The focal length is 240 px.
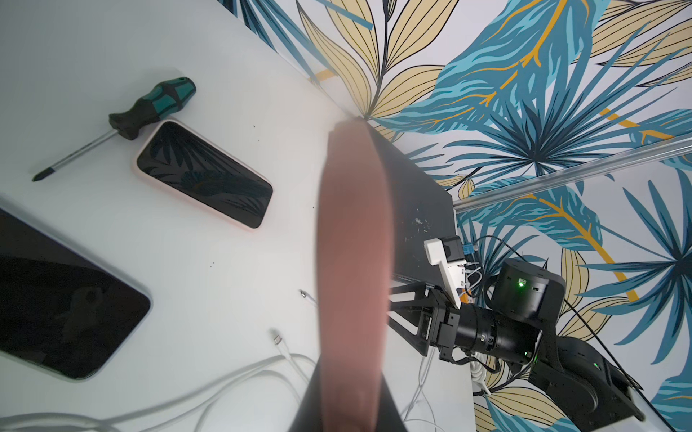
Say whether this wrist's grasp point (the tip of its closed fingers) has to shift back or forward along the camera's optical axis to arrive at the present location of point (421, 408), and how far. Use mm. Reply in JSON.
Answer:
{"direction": "back", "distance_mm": 33}

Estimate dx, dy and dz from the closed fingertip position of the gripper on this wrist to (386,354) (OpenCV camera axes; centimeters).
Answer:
(7.6, 19.6, 36.1)

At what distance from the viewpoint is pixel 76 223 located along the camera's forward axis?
217 millimetres

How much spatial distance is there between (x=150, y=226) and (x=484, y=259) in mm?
889

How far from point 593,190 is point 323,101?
773 mm

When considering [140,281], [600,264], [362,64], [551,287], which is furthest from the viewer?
[600,264]

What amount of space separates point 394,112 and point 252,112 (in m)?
0.334

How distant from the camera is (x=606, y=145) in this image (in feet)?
2.038

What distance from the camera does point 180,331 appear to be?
252 mm

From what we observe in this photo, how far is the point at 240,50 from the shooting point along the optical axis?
0.383 metres

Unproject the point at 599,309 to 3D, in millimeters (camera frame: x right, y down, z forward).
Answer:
(622, 217, 591)

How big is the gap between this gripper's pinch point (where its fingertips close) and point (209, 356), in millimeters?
245

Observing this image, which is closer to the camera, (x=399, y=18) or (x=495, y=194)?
(x=399, y=18)

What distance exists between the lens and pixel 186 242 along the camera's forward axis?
0.897 ft

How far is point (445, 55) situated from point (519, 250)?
23.80 inches

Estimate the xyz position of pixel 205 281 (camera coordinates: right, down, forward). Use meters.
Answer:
(-0.161, 0.071, 0.278)

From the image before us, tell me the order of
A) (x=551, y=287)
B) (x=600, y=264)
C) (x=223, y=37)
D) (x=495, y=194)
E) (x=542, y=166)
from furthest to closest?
(x=495, y=194)
(x=542, y=166)
(x=600, y=264)
(x=223, y=37)
(x=551, y=287)

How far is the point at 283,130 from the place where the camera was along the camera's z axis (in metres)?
0.409

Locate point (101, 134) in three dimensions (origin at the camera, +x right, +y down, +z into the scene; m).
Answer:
(-0.245, -0.076, 0.242)

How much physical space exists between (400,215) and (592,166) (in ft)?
1.970

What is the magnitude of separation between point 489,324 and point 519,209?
62.9cm

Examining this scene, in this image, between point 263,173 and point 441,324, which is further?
point 263,173

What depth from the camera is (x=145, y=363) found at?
22.8 cm

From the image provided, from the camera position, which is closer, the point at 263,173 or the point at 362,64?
the point at 263,173

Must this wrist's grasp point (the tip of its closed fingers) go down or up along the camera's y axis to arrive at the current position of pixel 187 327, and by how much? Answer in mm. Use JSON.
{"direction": "down", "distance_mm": 61}

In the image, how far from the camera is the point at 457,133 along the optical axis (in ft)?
2.029

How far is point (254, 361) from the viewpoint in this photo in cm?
29.7
